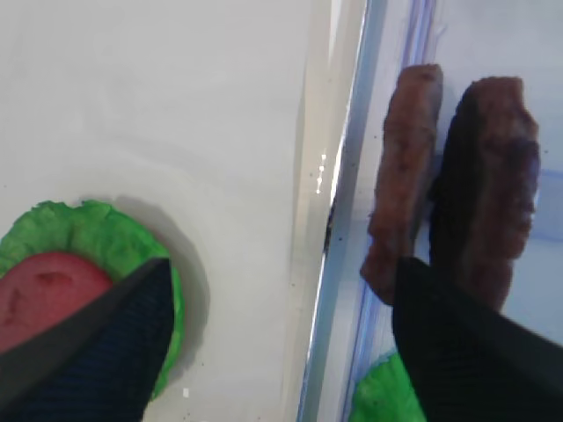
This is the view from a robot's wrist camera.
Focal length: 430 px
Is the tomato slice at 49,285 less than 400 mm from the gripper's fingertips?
Yes.
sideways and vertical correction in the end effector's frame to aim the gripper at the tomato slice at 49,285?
122 mm to the left, 59 mm down.
